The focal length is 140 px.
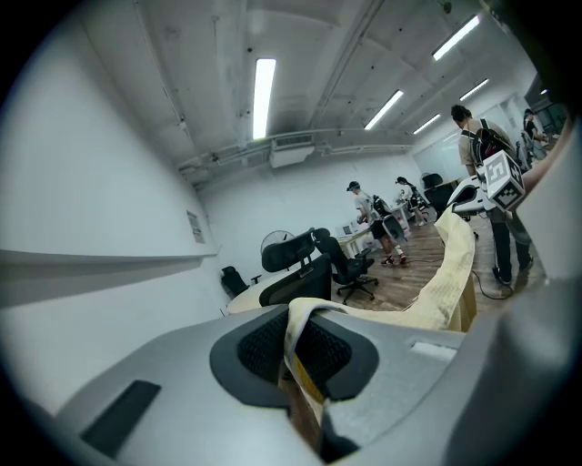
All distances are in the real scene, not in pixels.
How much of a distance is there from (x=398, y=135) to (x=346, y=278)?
7098 millimetres

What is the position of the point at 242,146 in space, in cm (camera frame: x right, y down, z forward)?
(-96.1, -172.0, 239.9)

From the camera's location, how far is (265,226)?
306.0 centimetres

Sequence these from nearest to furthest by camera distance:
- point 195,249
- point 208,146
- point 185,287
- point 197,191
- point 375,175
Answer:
point 185,287 < point 195,249 < point 208,146 < point 197,191 < point 375,175

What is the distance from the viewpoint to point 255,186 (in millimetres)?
3115

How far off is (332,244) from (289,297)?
111.6 cm

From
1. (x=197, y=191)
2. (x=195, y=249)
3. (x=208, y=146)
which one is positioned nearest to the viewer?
(x=195, y=249)

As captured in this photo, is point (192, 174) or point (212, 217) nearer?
point (192, 174)

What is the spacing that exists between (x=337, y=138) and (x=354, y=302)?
4.18 m

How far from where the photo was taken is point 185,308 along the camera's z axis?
114.4 cm

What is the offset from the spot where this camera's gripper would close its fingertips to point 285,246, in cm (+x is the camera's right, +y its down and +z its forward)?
(-3.0, 1.1, 55.1)

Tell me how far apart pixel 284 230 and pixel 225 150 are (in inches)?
79.13

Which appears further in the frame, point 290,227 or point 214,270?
point 290,227

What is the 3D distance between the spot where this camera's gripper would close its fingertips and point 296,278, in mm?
589

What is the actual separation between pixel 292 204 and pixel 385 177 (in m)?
3.94

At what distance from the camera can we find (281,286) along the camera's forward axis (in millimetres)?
645

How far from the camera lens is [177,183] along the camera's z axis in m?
1.78

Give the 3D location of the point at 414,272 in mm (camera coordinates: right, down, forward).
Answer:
(1849, 595, 1597)

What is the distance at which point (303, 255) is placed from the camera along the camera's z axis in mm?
668

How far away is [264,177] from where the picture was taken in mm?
3193

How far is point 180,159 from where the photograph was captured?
69.97 inches

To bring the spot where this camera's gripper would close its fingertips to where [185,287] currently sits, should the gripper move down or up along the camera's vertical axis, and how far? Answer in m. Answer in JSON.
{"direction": "down", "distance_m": 0.583}

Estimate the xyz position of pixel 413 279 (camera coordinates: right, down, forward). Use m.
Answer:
(1.699, 0.652, 1.468)

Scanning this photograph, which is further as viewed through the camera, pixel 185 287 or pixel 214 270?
pixel 214 270

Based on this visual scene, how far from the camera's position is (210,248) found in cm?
240.2

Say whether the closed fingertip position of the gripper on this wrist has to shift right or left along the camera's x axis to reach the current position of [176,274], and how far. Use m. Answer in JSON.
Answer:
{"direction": "left", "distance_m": 1.290}

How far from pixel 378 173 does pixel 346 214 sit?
8.104 ft
